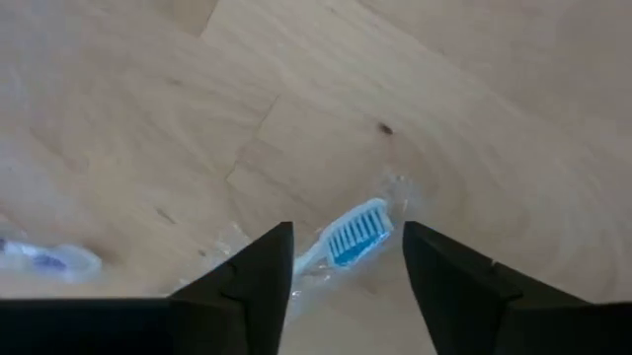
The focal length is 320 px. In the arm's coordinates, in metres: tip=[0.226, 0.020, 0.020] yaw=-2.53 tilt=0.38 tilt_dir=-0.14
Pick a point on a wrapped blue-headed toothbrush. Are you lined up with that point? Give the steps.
Wrapped blue-headed toothbrush: pixel (352, 237)
Spot straight below the gripper: (357, 221)
Offset right in the image ≈ -0.002 m
Offset up in the image ≈ -0.006 m
Image right, in the arm's axes = (cos(yaw), sin(yaw)) = (cos(-2.53), sin(-2.53)) = (-0.819, -0.574)
Image up, in the arm's axes = (-sin(yaw), cos(yaw)) = (0.574, -0.819)
Move = offset right × image right + offset up × image up = -0.002 × (-0.819, -0.574) + (-0.006) × (0.574, -0.819) = (-0.002, 0.006) m
Target = tip + move = (0.226, 0.020) + (-0.002, 0.006) = (0.224, 0.026) m
Distance to move = √((-0.002)² + 0.006²) = 0.006 m
Lined up (within 0.02 m)? 0.006 < 0.02, so yes
